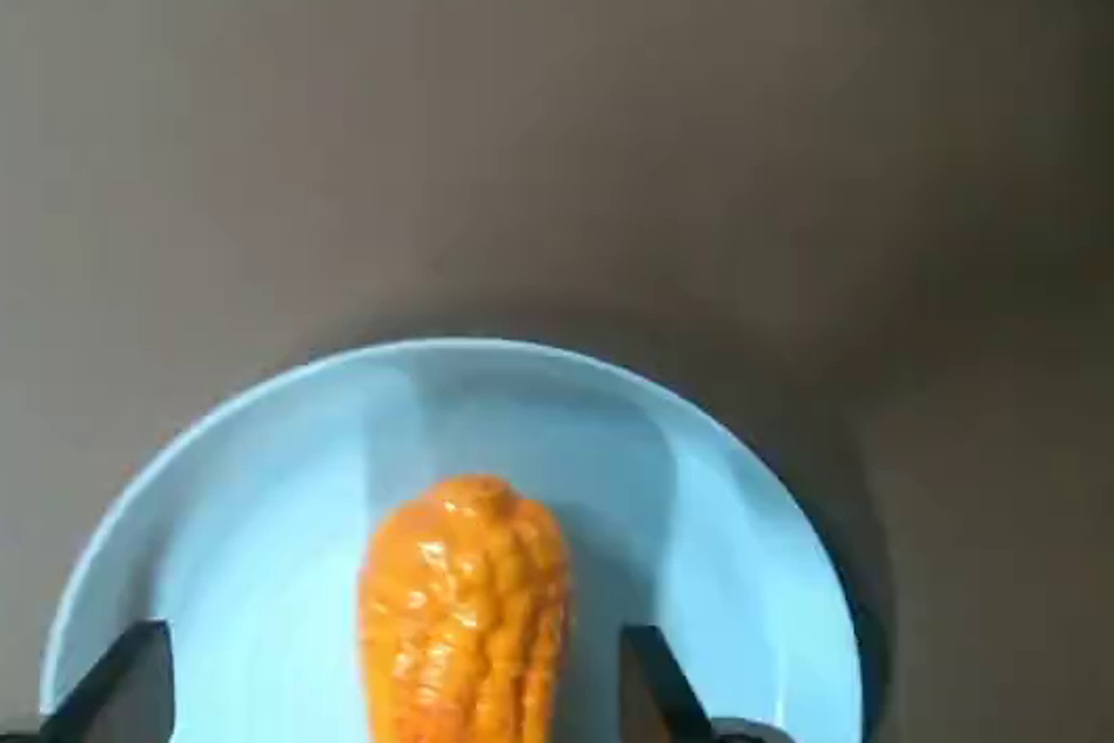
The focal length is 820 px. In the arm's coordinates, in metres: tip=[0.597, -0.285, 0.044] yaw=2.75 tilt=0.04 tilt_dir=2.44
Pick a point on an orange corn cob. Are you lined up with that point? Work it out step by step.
Orange corn cob: at (464, 624)
Where the gripper would land: (401, 633)
Offset right in the picture ≈ 0.012 m
Offset up in the picture ≈ 0.003 m
Picture right, in the arm's axes = (cos(yaw), sin(yaw)) = (cos(2.75), sin(2.75)) = (-0.924, 0.382)
Picture up, in the arm's axes = (-sin(yaw), cos(yaw)) = (-0.382, -0.924)
Move = offset right × picture right + offset up × picture up = 0.012 × (-0.924, 0.382) + 0.003 × (-0.382, -0.924) = (-0.012, 0.002) m
New position = tip + move = (0.597, -0.285) + (-0.012, 0.002) = (0.585, -0.283) m
Length of the move = √((-0.012)² + 0.002²) = 0.012 m
Lined up (within 0.02 m)? 0.012 < 0.02, so yes
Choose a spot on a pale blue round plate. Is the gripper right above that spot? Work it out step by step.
Pale blue round plate: at (244, 540)
Where the gripper would land: (401, 633)
Offset right in the picture ≈ -0.037 m
Offset up in the picture ≈ 0.006 m
Picture right, in the arm's axes = (cos(yaw), sin(yaw)) = (cos(2.75), sin(2.75)) = (-0.924, 0.382)
Picture up, in the arm's axes = (-sin(yaw), cos(yaw)) = (-0.382, -0.924)
Move = offset right × picture right + offset up × picture up = -0.037 × (-0.924, 0.382) + 0.006 × (-0.382, -0.924) = (0.032, -0.020) m
New position = tip + move = (0.597, -0.285) + (0.032, -0.020) = (0.629, -0.305) m
Length of the move = √(0.032² + (-0.020)²) = 0.038 m
Lined up (within 0.02 m)? 0.038 ≥ 0.02, so no
